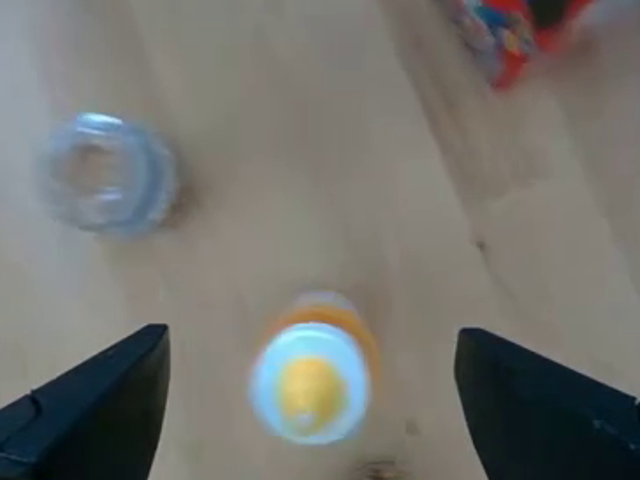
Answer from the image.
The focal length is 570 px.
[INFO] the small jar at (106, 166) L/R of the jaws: left
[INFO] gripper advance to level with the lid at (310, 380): 1.3 cm
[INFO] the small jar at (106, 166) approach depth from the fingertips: 8.4 cm
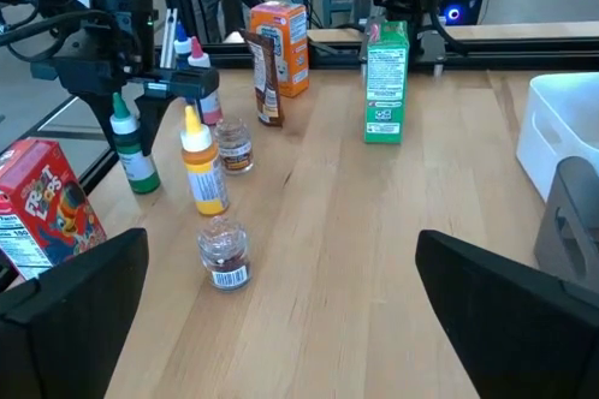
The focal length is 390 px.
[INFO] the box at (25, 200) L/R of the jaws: left
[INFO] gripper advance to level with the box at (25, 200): 17.3 cm
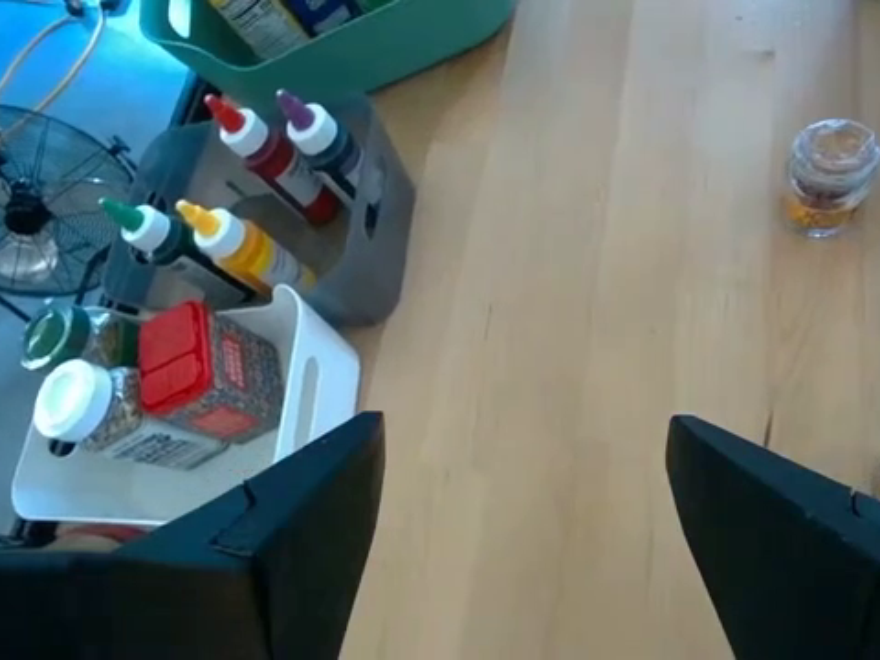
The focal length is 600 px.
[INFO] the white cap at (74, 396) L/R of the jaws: left
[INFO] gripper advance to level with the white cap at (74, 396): 18.8 cm
